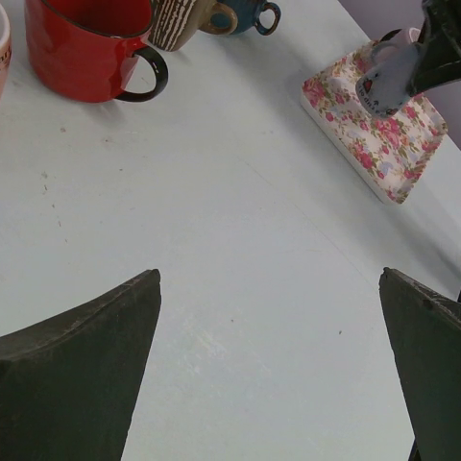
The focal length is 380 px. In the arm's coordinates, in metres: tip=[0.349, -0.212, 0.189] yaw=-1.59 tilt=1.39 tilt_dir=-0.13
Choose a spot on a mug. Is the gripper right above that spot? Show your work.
Mug: at (84, 43)
Going straight down, the gripper lands at: (153, 350)
Error right in the image ~ -0.099 m
Error up in the image ~ 0.195 m
Image right, in the arm's axes = (cos(yaw), sin(yaw)) = (cos(-1.59), sin(-1.59)) = (-0.019, -1.000)
Image up, in the arm's axes = (-sin(yaw), cos(yaw)) = (1.000, -0.019)
Move = error right * image right + error up * image up = -0.099 * (-0.019, -1.000) + 0.195 * (1.000, -0.019) = (0.197, 0.095) m
New position = tip + move = (0.349, -0.212) + (0.197, 0.095) = (0.546, -0.117) m
Length of the move = sqrt(0.197**2 + 0.095**2) = 0.219 m
Lined up (within 0.02 m)? 0.219 >= 0.02, so no
